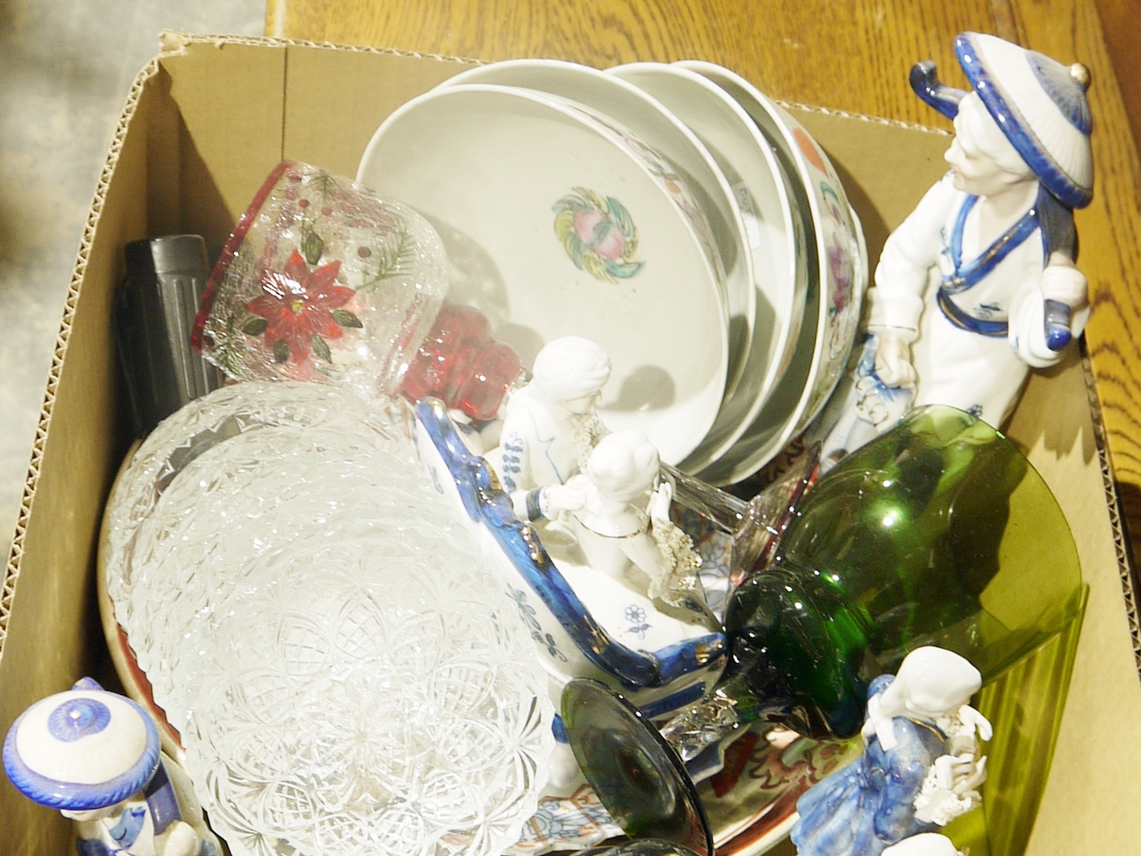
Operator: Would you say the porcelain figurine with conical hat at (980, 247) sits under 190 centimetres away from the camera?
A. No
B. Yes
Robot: B
